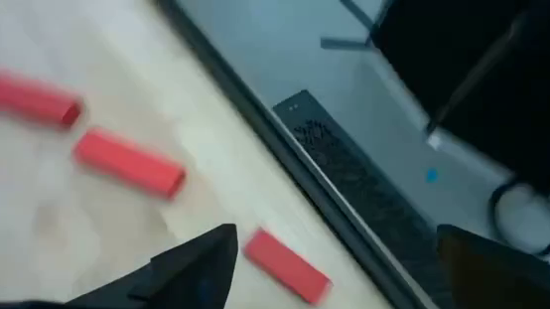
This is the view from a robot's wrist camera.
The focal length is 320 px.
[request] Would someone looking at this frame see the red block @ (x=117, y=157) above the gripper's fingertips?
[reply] Yes.
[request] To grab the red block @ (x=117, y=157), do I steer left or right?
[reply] Left, as far as I can tell.
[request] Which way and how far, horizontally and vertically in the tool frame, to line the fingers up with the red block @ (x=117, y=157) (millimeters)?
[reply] Go 178 mm to the left and 23 mm down.
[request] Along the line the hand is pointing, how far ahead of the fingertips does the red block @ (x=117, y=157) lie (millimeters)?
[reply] 169 mm.
